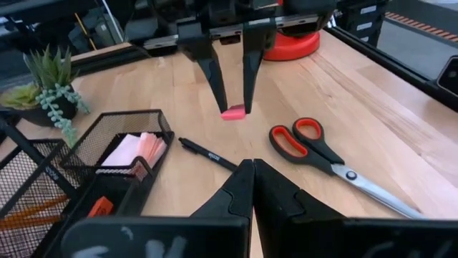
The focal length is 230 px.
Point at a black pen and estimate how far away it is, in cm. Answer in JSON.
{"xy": [197, 150], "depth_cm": 32.0}
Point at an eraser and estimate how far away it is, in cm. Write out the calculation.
Location: (234, 114)
Edge pixels: (221, 115), (244, 111)
Span in the image = √((244 - 221)² + (115 - 111)²) = 23 px
Physical span ≈ 2.2 cm
Depth = focal length · physical span / span in the image = 230 · 2.2 / 23 = 22.0 cm
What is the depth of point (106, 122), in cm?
35.0
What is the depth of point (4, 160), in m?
0.224
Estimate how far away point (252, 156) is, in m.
0.303
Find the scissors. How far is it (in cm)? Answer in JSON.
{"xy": [317, 156], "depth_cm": 27.6}
